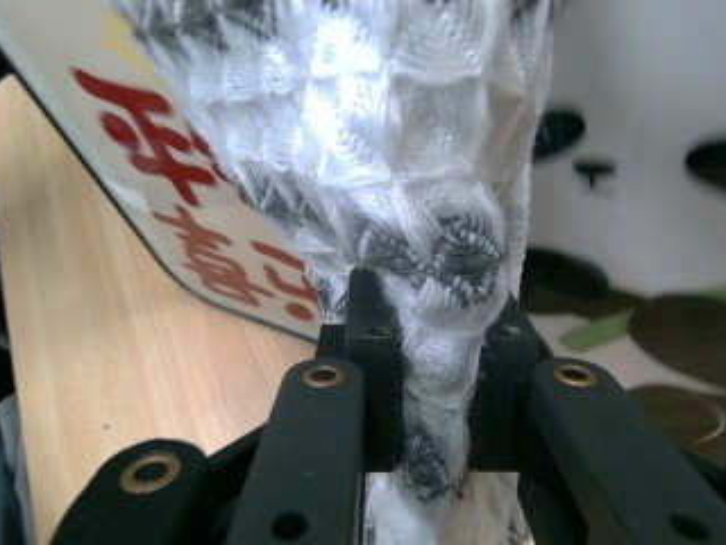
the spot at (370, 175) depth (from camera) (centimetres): 6.9
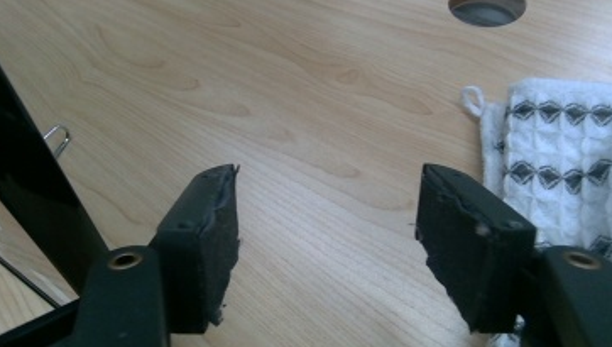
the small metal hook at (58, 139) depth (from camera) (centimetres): 25.0
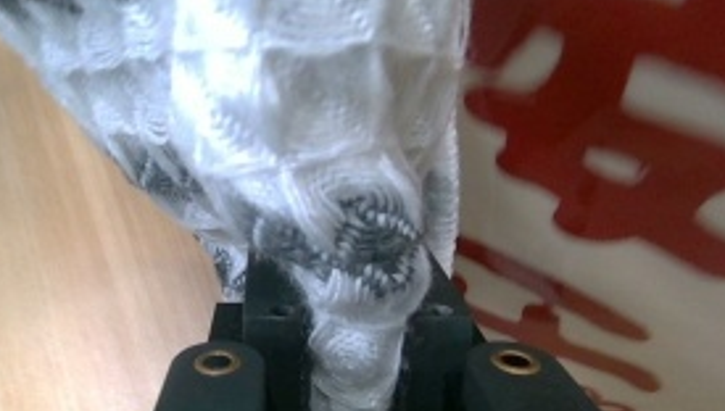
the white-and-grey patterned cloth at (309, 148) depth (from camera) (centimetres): 7.0
